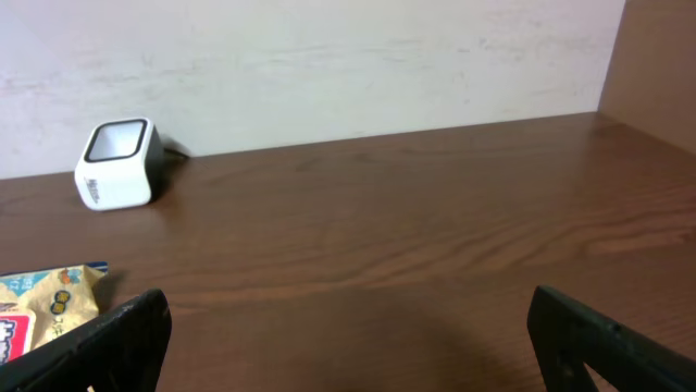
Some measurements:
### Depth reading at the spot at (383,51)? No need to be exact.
21 inches

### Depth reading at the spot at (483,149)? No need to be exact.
21 inches

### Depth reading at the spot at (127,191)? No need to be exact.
18 inches

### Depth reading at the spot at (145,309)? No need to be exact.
3 inches

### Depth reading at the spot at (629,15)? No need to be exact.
21 inches

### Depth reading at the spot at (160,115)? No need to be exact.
22 inches

